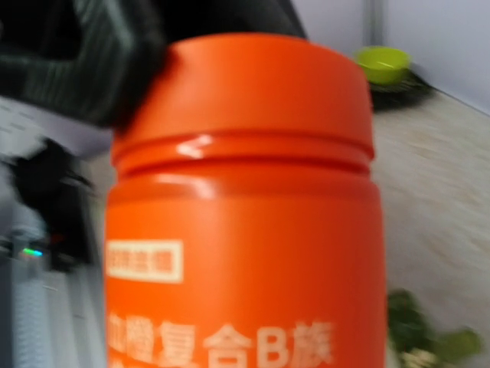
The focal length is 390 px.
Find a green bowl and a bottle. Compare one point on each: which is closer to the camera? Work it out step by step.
Green bowl: at (385, 65), depth ≈ 80.0 cm
Bottle: at (243, 261), depth ≈ 4.8 cm
Compare the depths: 4.8 < 80.0
Closer: bottle
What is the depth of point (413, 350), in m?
0.33
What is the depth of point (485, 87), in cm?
67.3
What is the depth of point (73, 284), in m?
0.48
